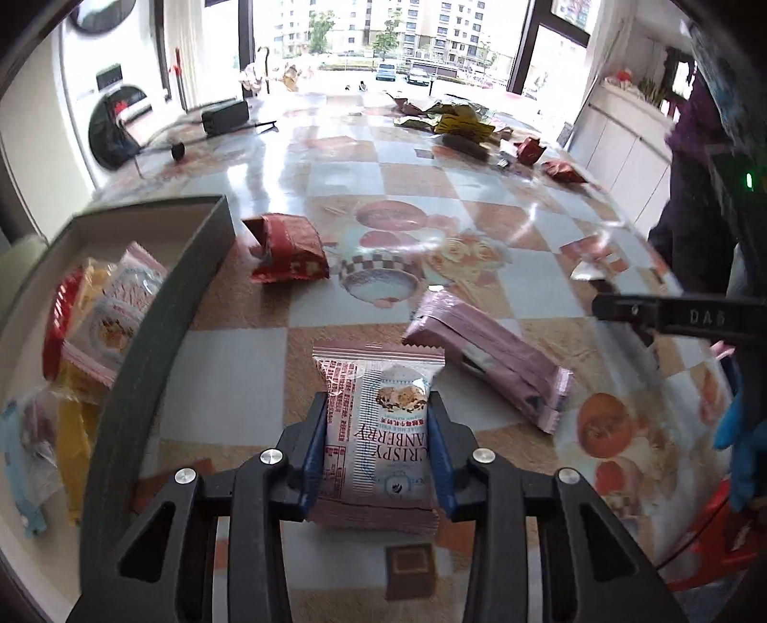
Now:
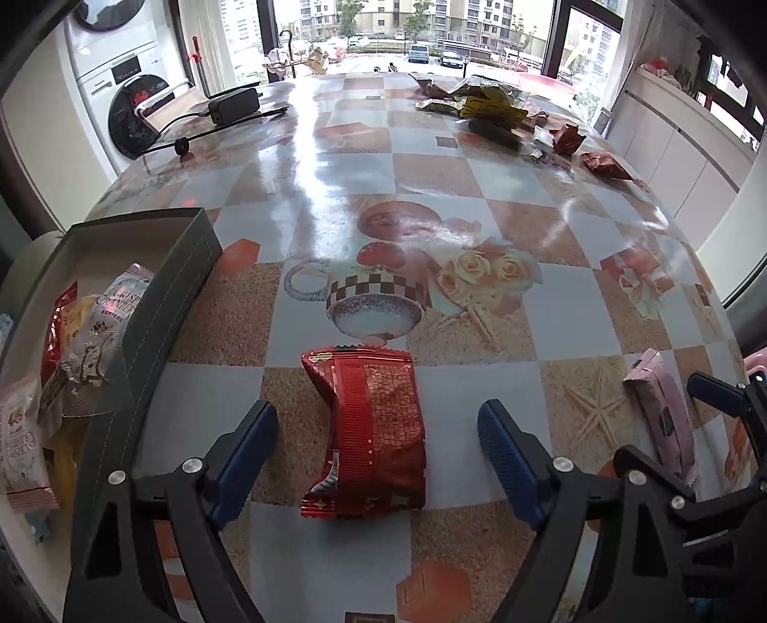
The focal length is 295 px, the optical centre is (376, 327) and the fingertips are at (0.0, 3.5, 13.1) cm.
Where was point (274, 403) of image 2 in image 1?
[301, 356]
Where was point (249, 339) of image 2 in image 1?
[271, 307]
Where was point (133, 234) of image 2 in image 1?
[141, 225]
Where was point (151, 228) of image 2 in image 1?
[162, 218]
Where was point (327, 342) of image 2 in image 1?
[343, 306]
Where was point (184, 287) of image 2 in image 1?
[207, 266]
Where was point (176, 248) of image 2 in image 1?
[201, 230]
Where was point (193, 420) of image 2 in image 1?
[221, 380]
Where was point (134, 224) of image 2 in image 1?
[146, 213]
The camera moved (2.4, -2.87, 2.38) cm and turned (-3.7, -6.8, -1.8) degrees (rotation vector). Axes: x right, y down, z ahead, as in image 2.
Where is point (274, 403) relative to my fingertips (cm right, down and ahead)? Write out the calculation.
Same point in image 1: (301, 356)
Lens distortion: too large to triangulate
Depth by eye ≈ 11.9 cm
Right of the camera ≈ -4.4 cm
Down from the camera ≈ 3.3 cm
From the fingertips = (right, down, depth) - fingertips = (-4.4, 3.3, 11.9) - (0.0, 3.5, 13.1) = (-4.4, -0.2, -1.2) cm
Between the fingers? maybe
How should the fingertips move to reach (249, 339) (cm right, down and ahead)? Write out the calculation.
Same point in image 1: (271, 307)
Lens distortion: small
With the camera's turn undone = (271, 307) rotated by (3.7, 6.8, 1.8) degrees = (309, 286)
Shift in x = 309 - 249 = 60 px
Pixels from centre = 309 - 376 = -67 px
Depth = (focal length · move right - pixels from centre · move ahead) / shift = (295 · 2.4 - (-67) · 2.38) / 60 = (708 - (-159.46)) / 60 = 867.46 / 60 = 14.5 cm
Right of the camera ≈ -6.7 cm
Down from the camera ≈ 0.6 cm
From the fingertips = (right, down, depth) - fingertips = (-6.7, 0.6, 14.5) - (0.0, 3.5, 13.1) = (-6.7, -2.9, 1.4) cm
Between the fingers? no
